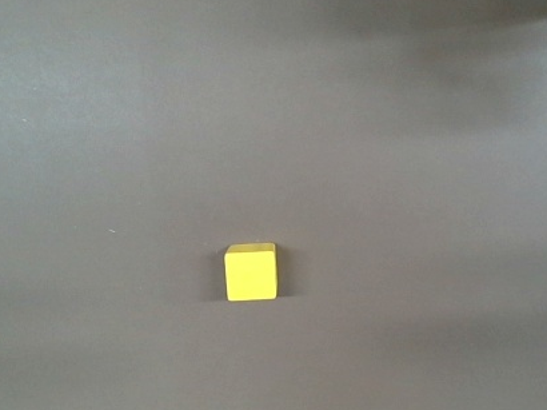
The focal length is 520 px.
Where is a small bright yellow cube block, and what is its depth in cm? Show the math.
Pixel: (251, 261)
Edges: (226, 273), (277, 270)
Size in pixels = √((277 - 226)² + (273 - 270)²) = 51 px
True size ≈ 5.0 cm
Distance from the camera = focal length × true size / size in pixels = 520 × 5.0 / 51 = 51.0 cm
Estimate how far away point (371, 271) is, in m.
0.567
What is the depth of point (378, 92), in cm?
53.1
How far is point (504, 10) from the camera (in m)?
0.516
